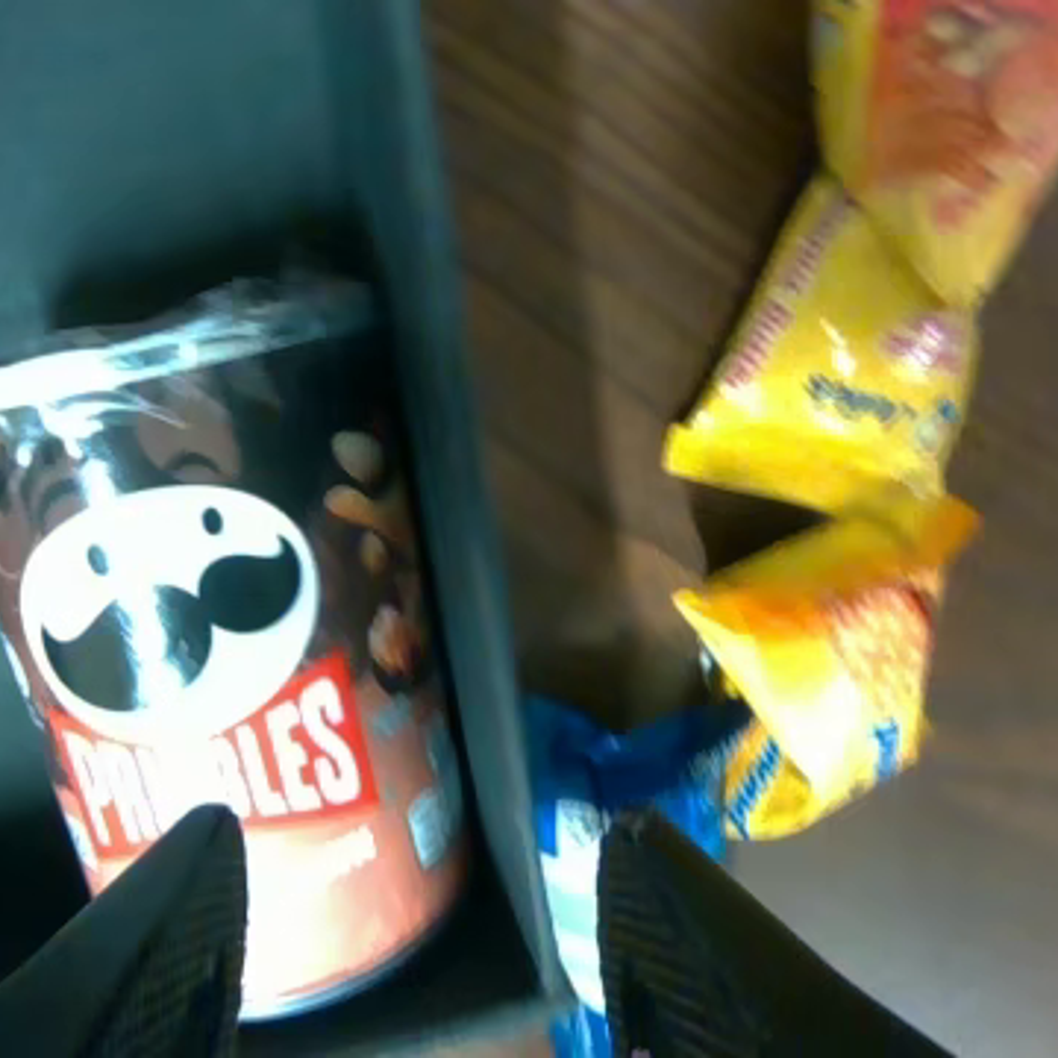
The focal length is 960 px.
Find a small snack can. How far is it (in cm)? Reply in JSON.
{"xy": [174, 451], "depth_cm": 12.3}
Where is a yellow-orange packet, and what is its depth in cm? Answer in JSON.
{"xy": [965, 83], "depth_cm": 17.1}
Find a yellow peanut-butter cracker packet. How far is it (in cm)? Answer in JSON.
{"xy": [821, 424], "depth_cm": 19.1}
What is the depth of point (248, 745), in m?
0.133
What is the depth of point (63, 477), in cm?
12.3
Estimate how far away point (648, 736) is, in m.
0.199
